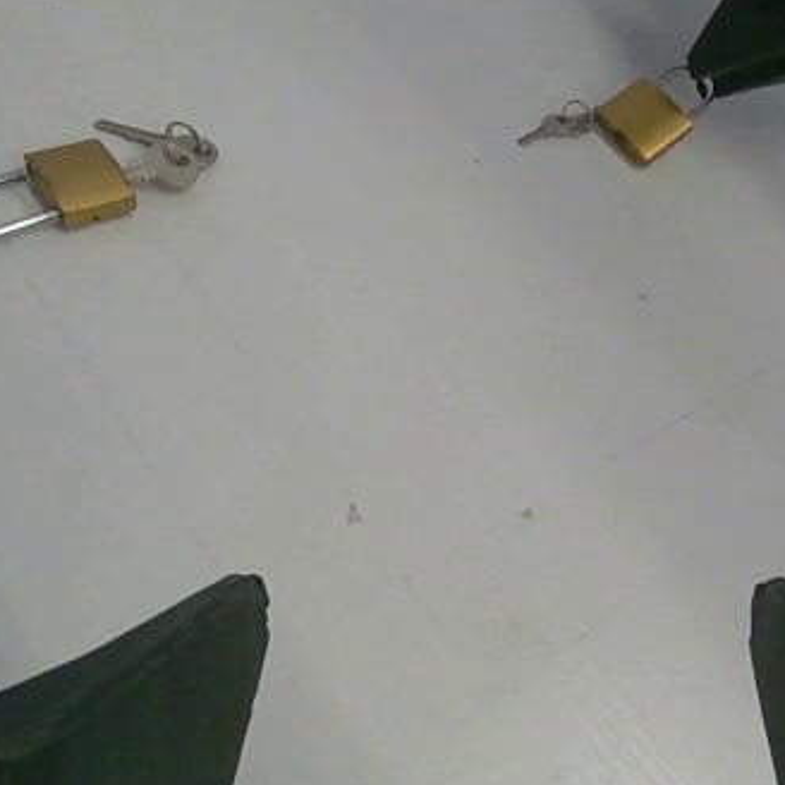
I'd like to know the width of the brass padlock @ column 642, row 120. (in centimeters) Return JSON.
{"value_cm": 3.6}
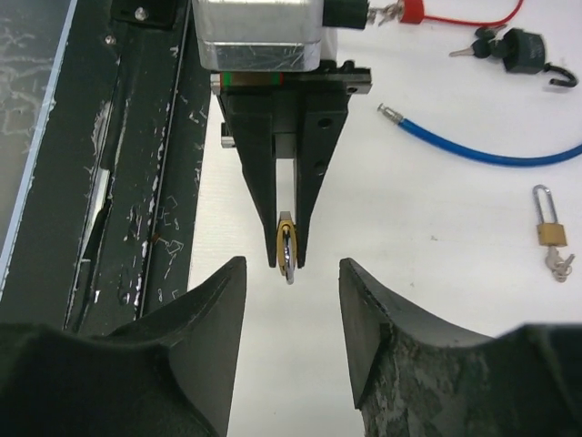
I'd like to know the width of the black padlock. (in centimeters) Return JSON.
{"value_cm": 4.8}
